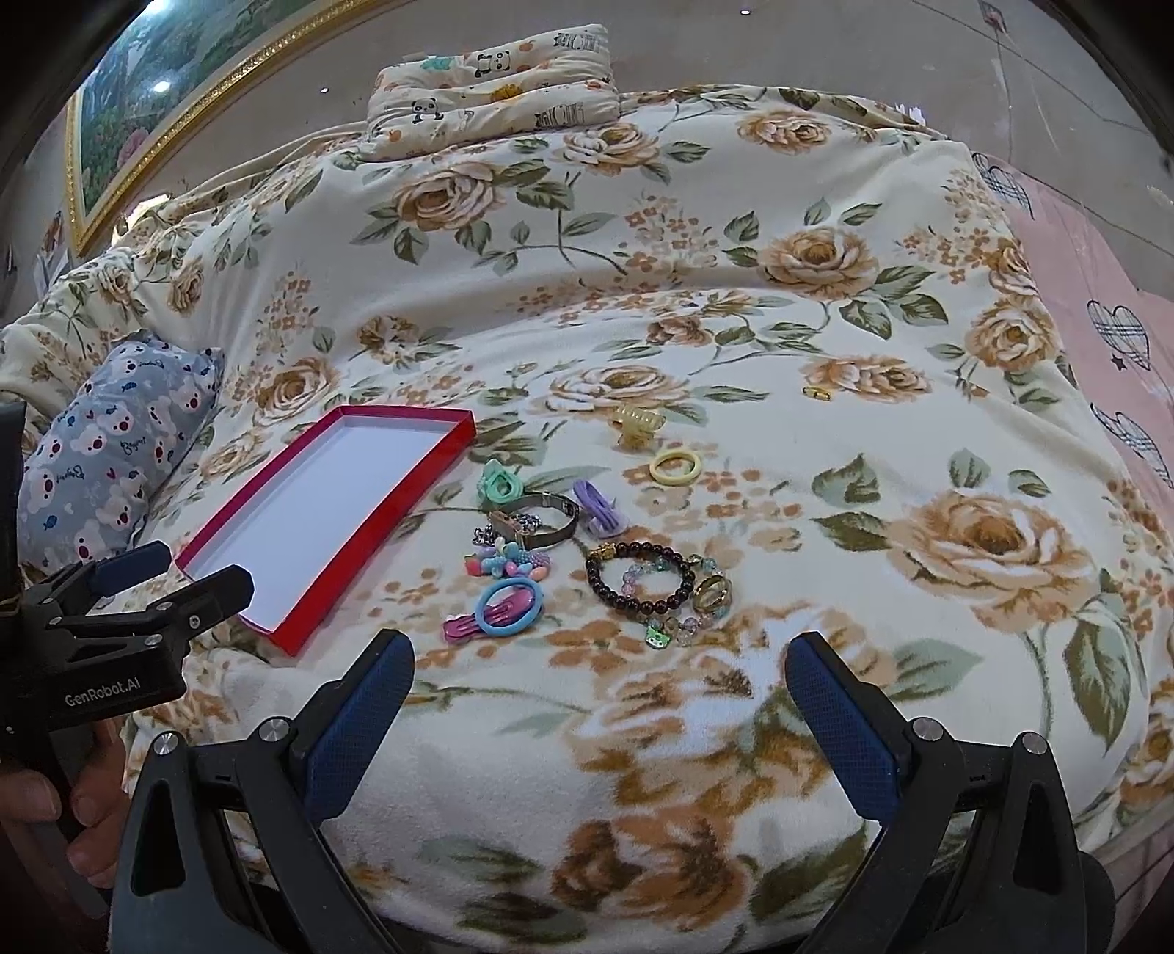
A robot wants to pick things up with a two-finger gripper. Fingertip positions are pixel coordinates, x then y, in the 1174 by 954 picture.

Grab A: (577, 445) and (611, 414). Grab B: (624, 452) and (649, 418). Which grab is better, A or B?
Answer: B

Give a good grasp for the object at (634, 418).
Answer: [[599, 426], [679, 445]]

